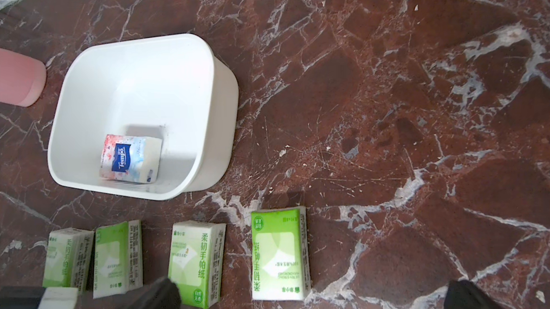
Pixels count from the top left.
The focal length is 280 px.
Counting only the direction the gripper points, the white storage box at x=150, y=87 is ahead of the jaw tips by 12.4 inches.
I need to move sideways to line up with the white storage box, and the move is 9.0 inches to the left.
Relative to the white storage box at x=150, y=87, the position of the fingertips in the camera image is lower.
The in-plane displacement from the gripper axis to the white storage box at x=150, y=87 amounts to 9.0 inches to the left and 1.5 inches down.
